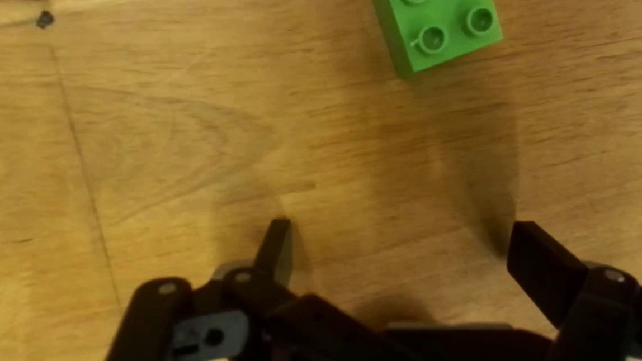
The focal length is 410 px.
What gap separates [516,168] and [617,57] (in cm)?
5.6

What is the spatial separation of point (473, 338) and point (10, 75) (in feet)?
0.552

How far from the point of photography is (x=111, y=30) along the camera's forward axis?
144 millimetres

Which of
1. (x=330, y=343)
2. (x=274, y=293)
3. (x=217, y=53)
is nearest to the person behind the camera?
(x=330, y=343)

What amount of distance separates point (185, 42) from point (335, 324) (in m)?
0.111

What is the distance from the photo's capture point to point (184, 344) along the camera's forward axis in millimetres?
89

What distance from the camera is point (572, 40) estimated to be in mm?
152

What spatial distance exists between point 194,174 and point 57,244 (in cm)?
5.7

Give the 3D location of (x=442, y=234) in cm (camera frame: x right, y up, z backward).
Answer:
(4.8, -2.1, -16.1)

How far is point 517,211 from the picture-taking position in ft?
0.529

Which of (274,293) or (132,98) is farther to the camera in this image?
(132,98)

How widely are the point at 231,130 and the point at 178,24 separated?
0.041m

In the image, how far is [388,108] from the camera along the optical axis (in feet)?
0.500

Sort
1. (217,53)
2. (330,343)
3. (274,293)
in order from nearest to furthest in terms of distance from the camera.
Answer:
(330,343), (274,293), (217,53)

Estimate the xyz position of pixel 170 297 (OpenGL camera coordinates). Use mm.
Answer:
(-37, -29, -102)

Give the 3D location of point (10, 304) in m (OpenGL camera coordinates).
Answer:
(-0.117, -0.047, -0.156)

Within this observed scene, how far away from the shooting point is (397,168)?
0.156m

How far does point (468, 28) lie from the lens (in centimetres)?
12.8

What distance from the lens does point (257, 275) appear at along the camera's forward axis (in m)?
0.114

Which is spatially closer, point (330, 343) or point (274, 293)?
point (330, 343)

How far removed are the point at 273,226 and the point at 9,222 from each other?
0.318ft

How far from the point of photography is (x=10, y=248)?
0.153 metres

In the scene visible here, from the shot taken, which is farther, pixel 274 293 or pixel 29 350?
pixel 29 350
